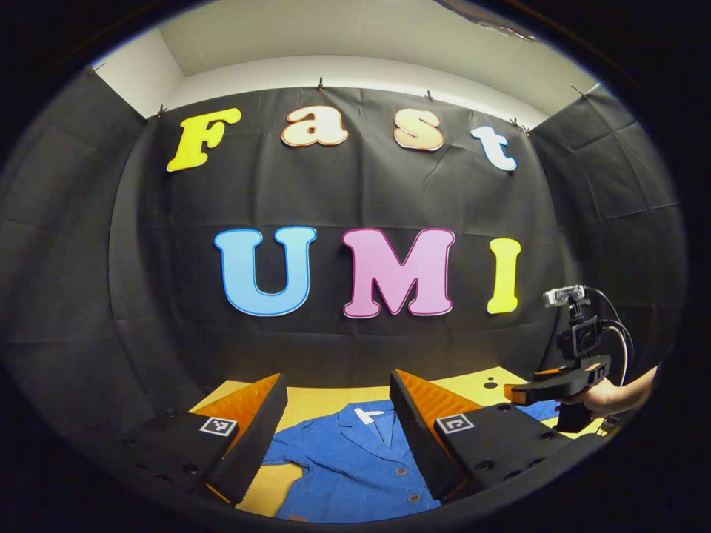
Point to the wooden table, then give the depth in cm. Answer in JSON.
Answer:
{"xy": [321, 403], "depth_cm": 61.8}

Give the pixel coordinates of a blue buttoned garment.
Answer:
(351, 459)

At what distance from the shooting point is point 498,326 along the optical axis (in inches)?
29.13

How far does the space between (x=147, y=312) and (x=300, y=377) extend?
0.623m

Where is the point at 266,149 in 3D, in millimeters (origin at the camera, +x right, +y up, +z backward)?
(-292, 457, -678)

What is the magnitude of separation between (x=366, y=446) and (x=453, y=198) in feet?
2.738

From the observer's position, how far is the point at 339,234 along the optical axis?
27.70 inches

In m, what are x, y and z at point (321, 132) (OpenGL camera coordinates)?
(-0.106, 0.525, -0.685)

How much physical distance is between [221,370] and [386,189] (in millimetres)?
934

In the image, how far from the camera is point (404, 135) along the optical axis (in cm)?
69.9

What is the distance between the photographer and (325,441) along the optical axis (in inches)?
15.80

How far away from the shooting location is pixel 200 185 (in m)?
0.661

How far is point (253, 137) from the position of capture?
0.665m

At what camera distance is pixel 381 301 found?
0.723 m

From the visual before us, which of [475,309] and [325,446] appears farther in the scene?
[475,309]

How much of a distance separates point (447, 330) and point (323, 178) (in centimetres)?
69.3

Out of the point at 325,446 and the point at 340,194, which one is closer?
the point at 325,446

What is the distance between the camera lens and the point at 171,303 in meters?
0.661
